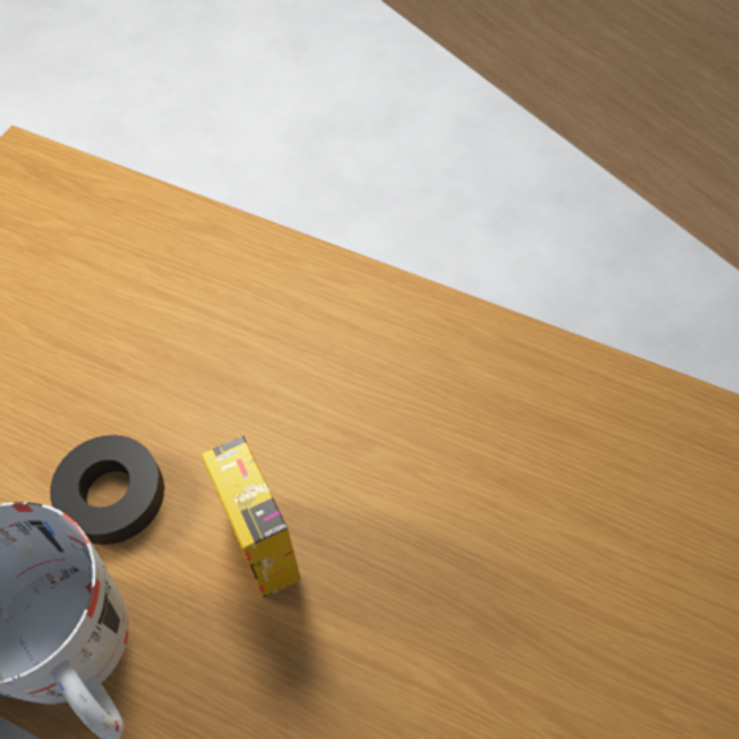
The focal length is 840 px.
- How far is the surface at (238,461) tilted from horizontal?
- 0 deg
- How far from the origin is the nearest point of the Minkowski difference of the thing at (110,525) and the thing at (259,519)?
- 4.2 centimetres
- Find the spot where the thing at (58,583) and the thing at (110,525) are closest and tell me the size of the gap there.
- 1.5 centimetres
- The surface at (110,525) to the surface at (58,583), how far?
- 4.6 centimetres
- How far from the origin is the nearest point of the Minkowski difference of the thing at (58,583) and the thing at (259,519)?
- 6.8 centimetres
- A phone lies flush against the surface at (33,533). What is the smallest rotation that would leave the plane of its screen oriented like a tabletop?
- 86 deg
